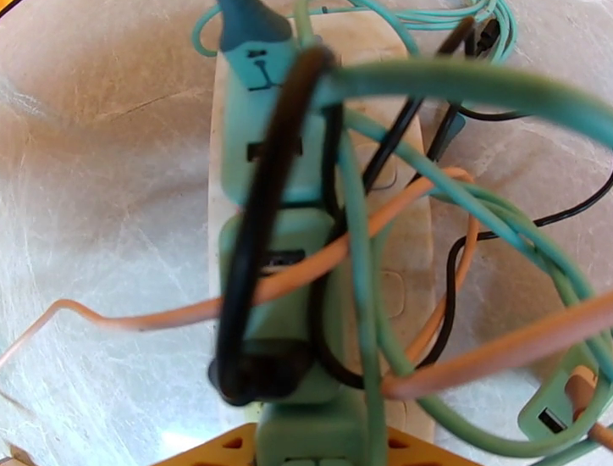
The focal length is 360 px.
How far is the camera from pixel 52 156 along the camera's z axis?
0.593ft

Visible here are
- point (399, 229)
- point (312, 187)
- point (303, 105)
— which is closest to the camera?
point (303, 105)

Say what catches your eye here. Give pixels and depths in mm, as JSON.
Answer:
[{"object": "green plug", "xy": [312, 435], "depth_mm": 63}]

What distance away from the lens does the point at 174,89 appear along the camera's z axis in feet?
0.55

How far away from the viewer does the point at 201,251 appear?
0.15 metres

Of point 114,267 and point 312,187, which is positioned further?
point 114,267

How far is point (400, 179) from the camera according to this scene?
107 mm

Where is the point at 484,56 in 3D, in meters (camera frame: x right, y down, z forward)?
(0.086, -0.088, 0.141)

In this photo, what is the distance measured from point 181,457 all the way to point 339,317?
0.05 metres

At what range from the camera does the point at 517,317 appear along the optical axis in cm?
12.8

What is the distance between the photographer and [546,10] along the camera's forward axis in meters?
0.14

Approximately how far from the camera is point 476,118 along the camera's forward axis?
0.462 ft

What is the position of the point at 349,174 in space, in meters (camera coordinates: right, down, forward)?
(0.009, -0.012, 0.071)

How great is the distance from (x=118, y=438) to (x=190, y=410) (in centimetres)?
5.8

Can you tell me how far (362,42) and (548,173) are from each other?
0.329 feet

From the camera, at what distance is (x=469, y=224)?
13.4 centimetres

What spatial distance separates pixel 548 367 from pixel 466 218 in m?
0.08

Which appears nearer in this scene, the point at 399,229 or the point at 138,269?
the point at 399,229
